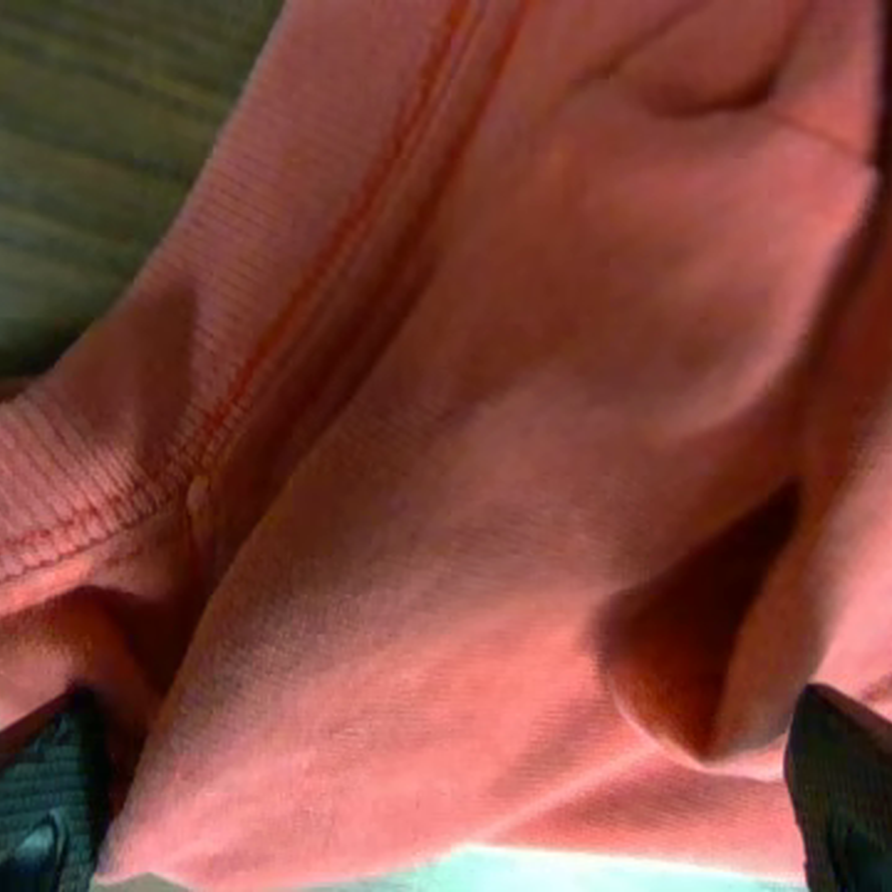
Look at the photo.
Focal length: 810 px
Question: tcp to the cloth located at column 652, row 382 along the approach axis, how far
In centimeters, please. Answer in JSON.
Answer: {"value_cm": 2.5}

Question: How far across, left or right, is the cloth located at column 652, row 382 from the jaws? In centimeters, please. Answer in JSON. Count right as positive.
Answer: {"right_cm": 2.6}

